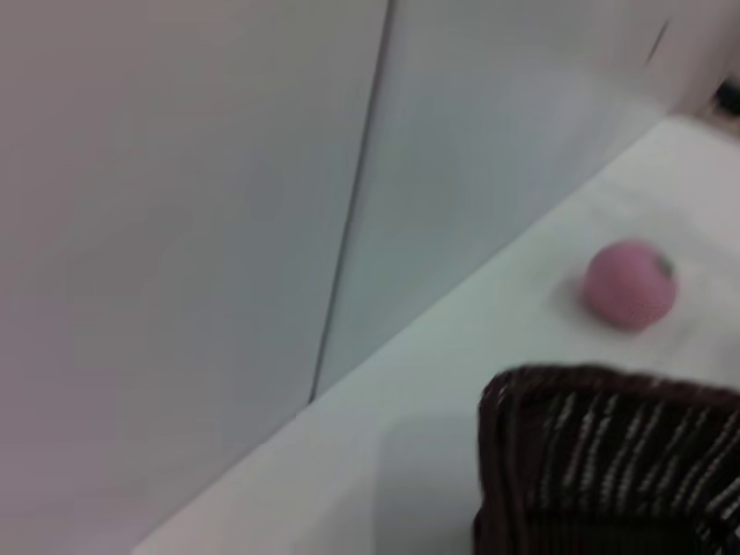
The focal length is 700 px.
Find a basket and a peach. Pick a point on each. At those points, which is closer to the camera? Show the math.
Basket: at (601, 464), depth ≈ 38.5 cm
Peach: at (630, 283), depth ≈ 48.7 cm
Depths: 38.5 < 48.7
Closer: basket
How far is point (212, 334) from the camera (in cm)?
27.9
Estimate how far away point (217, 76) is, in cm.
20.0
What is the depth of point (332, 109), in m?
0.254
